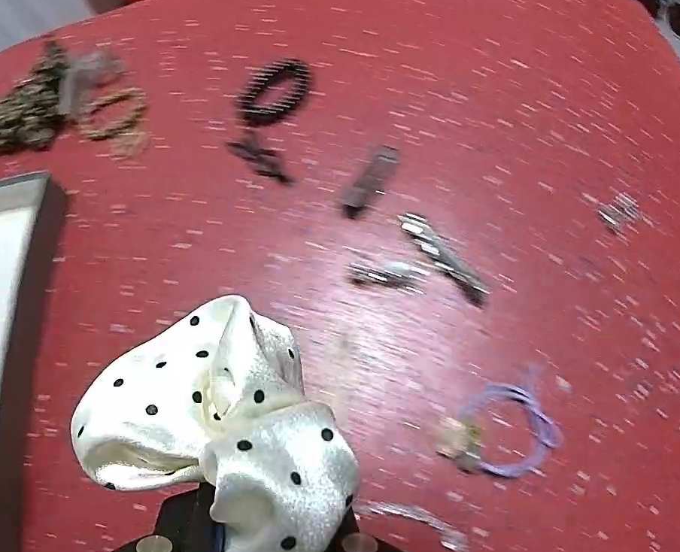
(1) How far is pixel x=311, y=102 from me, looking through this camera?
Solution: 12 in.
(2) Need the farther of pixel x=574, y=89 and pixel x=354, y=404 from the camera.
Solution: Pixel x=574, y=89.
(3) Estimate how far from the lens pixel x=513, y=89 is.
Solution: 12 in.
(4) quick check: pixel x=392, y=77 or pixel x=260, y=355 closer to cam?
Solution: Pixel x=260, y=355.
(5) How far does the camera sit from pixel x=541, y=41?
Solution: 13 in.
